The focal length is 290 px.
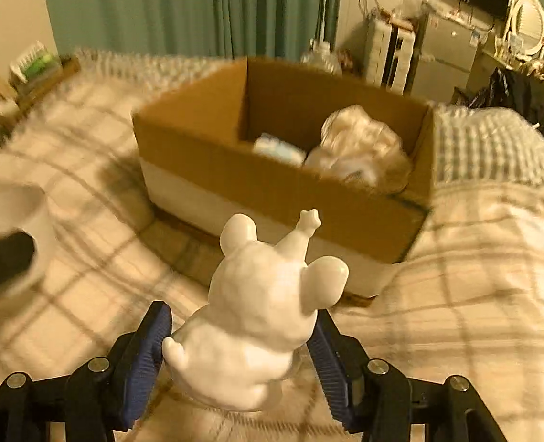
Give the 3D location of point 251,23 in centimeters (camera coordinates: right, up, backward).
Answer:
(-11.4, 154.3, -191.9)

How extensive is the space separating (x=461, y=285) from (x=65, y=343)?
0.282m

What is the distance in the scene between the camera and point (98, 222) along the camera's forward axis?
0.215 metres

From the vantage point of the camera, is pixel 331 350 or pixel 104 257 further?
pixel 104 257

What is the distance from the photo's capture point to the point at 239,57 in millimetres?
2156

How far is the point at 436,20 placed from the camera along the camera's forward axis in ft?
4.254

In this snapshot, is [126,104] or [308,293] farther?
[126,104]

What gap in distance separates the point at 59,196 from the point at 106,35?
110.8cm

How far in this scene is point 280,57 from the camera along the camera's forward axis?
2.105 metres

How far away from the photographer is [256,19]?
75.09 inches

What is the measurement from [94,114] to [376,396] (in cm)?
36.4

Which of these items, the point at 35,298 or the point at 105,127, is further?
the point at 105,127

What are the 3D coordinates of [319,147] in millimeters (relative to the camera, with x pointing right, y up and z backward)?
(50, 76, -297)

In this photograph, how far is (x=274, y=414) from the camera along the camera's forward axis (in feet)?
0.485

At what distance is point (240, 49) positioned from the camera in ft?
6.900

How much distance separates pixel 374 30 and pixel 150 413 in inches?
77.56

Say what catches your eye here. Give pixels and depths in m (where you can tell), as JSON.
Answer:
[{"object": "ring", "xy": [41, 239]}, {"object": "box", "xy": [287, 184], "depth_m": 0.169}, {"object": "white animal figurine", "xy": [258, 318], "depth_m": 0.085}]

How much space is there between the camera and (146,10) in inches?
42.43
